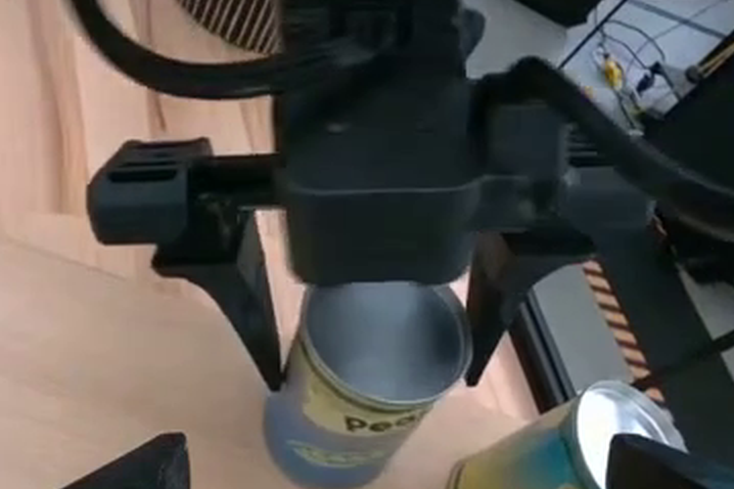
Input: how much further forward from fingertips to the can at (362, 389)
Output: approximately 4.9 in
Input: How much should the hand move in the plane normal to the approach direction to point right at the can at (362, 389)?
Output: 0.2 in left / 1.8 in down
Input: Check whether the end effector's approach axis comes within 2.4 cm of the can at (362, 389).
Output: no
